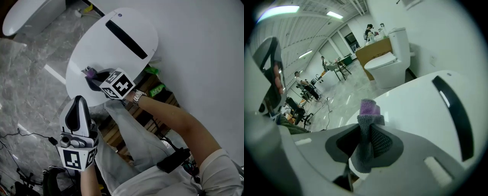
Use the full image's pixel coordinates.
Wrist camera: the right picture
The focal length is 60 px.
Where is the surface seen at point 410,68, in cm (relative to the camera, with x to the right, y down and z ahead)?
(79.3, -47.0, 81.2)

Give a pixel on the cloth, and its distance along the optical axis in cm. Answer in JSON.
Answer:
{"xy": [368, 126], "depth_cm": 9.5}

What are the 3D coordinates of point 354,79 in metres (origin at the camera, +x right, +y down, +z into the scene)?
(-0.328, -0.490, 1.717)

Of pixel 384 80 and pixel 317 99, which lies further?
pixel 317 99

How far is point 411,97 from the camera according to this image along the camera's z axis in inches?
7.07

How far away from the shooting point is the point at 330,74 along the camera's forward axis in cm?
222.8

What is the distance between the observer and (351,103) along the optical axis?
1.085m

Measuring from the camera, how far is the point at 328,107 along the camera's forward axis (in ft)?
4.612

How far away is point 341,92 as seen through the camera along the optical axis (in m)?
1.566

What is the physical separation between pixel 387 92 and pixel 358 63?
3.192 meters

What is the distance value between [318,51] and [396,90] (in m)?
6.562

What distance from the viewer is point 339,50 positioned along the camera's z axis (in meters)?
3.856

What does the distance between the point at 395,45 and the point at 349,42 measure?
4918mm

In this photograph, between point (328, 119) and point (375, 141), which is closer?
point (375, 141)

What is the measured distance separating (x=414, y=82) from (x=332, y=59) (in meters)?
5.943

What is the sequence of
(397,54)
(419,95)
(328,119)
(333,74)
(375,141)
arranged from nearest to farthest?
(375,141)
(419,95)
(397,54)
(328,119)
(333,74)

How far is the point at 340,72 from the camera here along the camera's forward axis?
6.386 ft

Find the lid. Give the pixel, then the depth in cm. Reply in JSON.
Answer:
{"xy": [415, 114], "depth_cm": 14.3}

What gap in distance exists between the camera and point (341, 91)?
5.218 feet
